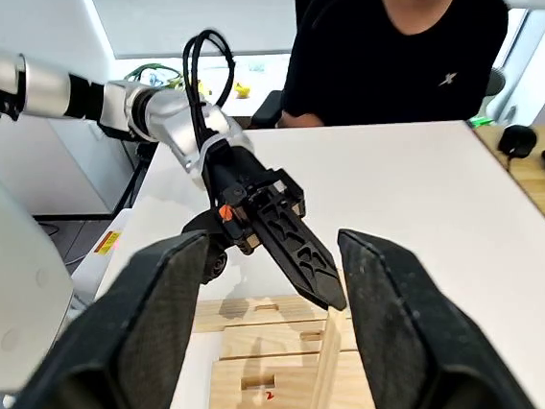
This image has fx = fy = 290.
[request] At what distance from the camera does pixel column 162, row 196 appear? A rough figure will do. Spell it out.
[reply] fifty-five centimetres
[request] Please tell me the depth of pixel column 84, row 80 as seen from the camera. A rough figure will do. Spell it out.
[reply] thirty-eight centimetres
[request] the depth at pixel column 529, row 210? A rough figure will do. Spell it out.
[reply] forty-eight centimetres
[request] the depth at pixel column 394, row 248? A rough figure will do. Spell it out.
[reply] eight centimetres
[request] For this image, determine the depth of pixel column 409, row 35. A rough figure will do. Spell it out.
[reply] sixty-four centimetres
